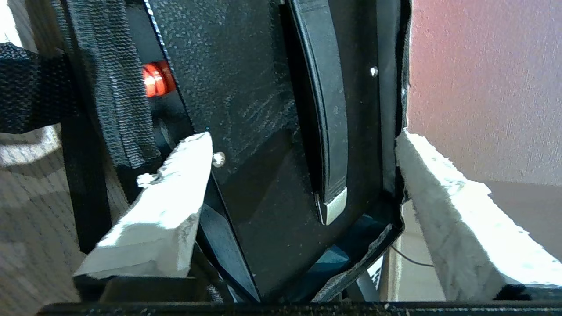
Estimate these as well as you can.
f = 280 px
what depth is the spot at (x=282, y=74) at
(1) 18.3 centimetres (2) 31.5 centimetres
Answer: (1)
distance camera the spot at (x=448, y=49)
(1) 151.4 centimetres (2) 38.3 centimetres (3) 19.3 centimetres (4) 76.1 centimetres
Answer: (2)
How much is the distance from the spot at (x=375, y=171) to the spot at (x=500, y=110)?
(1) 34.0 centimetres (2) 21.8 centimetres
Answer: (2)
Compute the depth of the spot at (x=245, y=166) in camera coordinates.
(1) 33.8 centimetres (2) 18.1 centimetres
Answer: (2)
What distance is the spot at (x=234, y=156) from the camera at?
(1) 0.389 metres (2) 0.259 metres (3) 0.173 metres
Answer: (3)
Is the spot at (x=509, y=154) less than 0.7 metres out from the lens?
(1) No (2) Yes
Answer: (2)
